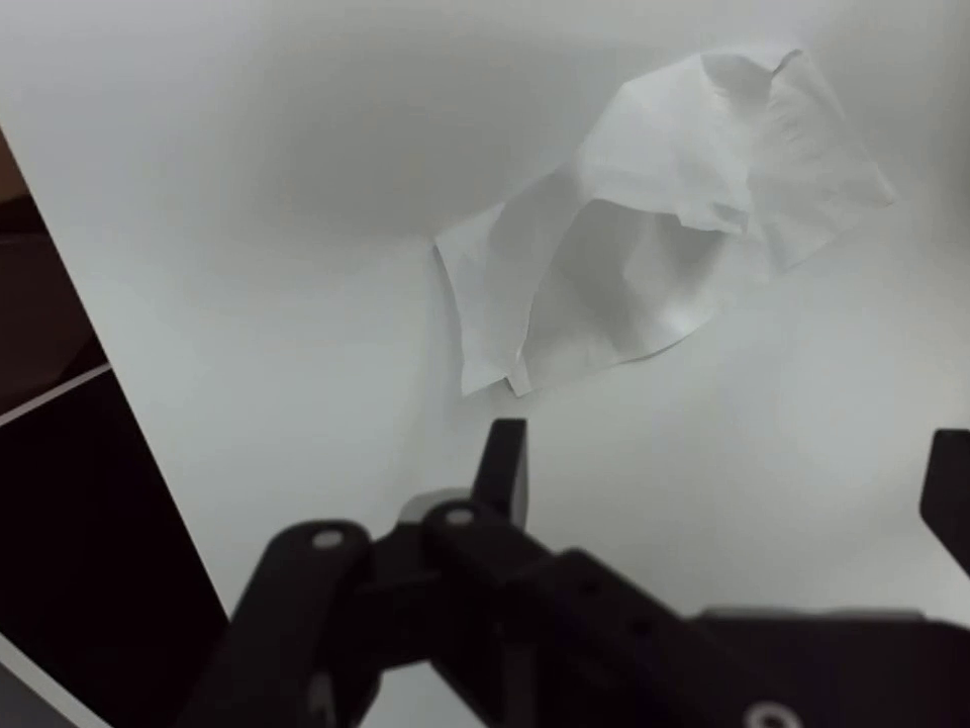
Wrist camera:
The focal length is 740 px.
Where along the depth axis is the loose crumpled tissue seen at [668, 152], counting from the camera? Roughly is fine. Approximately 34 cm.
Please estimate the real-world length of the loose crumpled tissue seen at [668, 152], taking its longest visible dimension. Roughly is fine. Approximately 22 cm.
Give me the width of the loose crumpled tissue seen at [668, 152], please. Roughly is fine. Approximately 11 cm.
